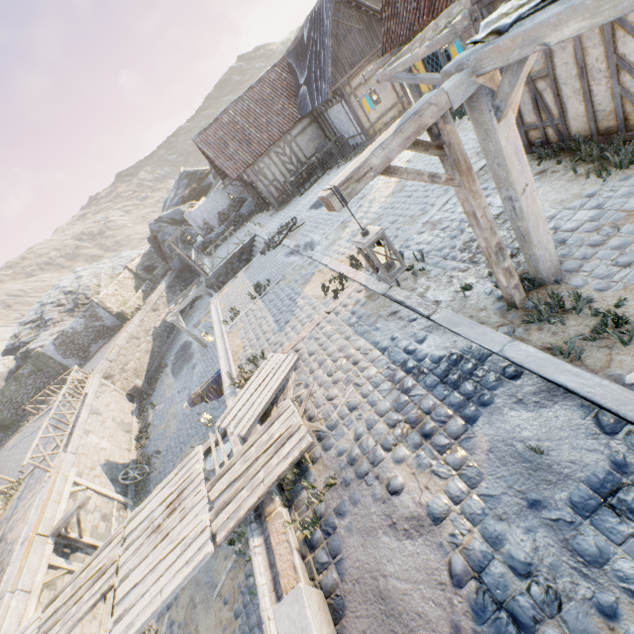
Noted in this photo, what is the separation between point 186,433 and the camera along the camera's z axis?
14.9m

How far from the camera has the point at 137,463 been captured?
1594 centimetres

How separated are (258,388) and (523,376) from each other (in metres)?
5.01

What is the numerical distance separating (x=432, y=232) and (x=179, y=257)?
30005 mm

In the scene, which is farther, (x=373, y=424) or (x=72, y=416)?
(x=72, y=416)

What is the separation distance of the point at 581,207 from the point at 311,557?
6371mm

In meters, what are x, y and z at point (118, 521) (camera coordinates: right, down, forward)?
(-7.62, 7.84, 12.16)

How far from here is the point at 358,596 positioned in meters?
3.31

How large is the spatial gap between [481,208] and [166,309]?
29.7 metres

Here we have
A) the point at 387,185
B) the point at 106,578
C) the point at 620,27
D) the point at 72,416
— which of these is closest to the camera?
the point at 620,27

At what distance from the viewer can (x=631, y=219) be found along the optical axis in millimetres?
4289

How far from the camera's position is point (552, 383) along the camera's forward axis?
3.53 meters

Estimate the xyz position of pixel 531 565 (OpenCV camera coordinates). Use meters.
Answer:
(1.82, 2.10, 2.69)

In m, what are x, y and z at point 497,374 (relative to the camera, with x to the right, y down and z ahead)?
(2.27, 0.73, 3.98)

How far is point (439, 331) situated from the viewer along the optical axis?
5.05 m

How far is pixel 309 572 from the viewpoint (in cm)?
378

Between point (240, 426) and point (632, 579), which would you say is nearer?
point (632, 579)

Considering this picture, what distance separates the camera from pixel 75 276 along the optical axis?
1476 inches

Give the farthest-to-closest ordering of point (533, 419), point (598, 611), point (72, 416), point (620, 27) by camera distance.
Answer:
point (72, 416)
point (620, 27)
point (533, 419)
point (598, 611)

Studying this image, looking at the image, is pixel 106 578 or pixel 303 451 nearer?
pixel 303 451

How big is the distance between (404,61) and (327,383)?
306 inches

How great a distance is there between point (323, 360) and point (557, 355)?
3858 mm

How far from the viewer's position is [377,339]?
5.84 meters
